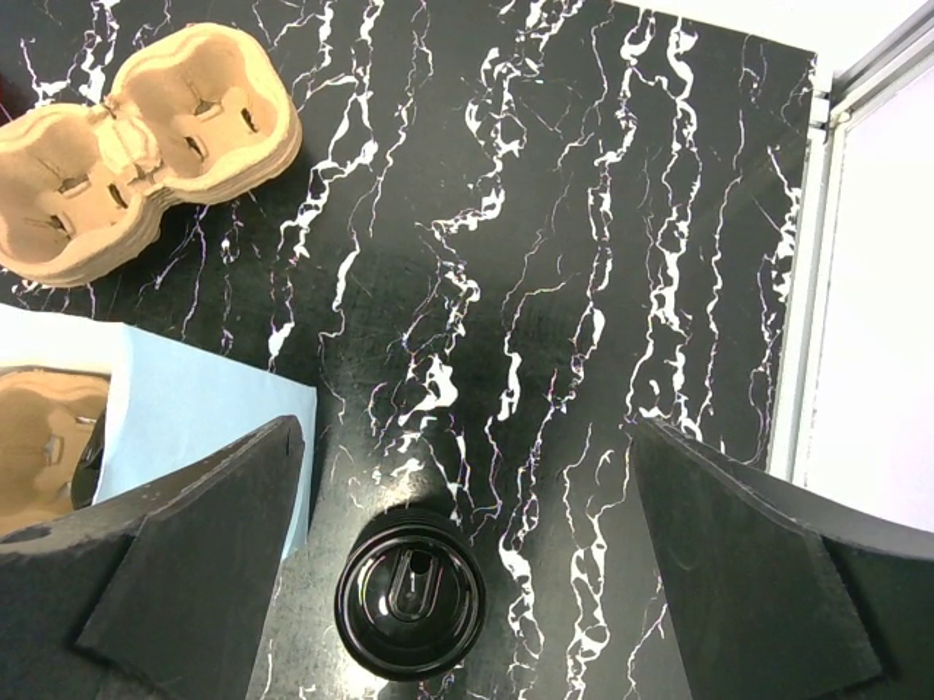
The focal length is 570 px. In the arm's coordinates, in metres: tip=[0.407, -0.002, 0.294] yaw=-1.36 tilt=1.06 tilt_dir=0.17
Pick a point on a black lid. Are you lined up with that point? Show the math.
Black lid: at (410, 589)
Going straight down, the gripper lands at: (443, 451)
Error right in the picture ~ -0.020 m
Error up in the picture ~ -0.085 m
Picture right, in the arm's axes = (cos(yaw), sin(yaw)) = (cos(-1.36), sin(-1.36)) = (0.209, -0.978)
Picture up, in the arm's axes = (-sin(yaw), cos(yaw)) = (0.978, 0.209)
Move = error right * picture right + error up * picture up = -0.020 * (0.209, -0.978) + (-0.085) * (0.978, 0.209) = (-0.087, 0.002) m
New position = tip + move = (0.407, -0.002) + (-0.087, 0.002) = (0.320, 0.000) m
Length of the move = sqrt((-0.087)**2 + 0.002**2) = 0.087 m
Lined up (within 0.02 m)? 0.087 >= 0.02, so no
